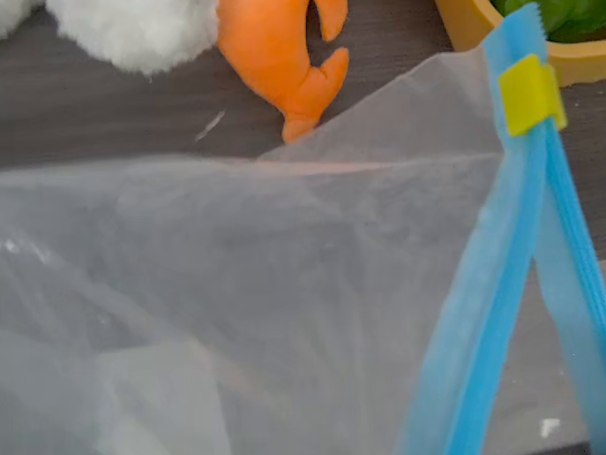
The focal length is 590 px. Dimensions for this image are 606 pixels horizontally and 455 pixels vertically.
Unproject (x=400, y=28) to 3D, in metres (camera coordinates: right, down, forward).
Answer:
(0.065, -0.122, 0.375)

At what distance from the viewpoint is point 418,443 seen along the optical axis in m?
0.105

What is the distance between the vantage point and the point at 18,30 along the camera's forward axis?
346mm

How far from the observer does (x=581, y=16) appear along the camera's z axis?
1.089ft

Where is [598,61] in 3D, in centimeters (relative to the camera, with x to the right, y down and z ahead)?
(16.7, -8.8, 31.8)

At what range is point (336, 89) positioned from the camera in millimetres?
342

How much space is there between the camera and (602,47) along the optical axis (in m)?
0.306

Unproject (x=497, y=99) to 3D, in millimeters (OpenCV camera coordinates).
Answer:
(40, -25, 116)

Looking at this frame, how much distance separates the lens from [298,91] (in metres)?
0.328

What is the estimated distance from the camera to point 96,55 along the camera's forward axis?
0.247 metres

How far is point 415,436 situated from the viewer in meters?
0.106

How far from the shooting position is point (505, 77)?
0.378 ft
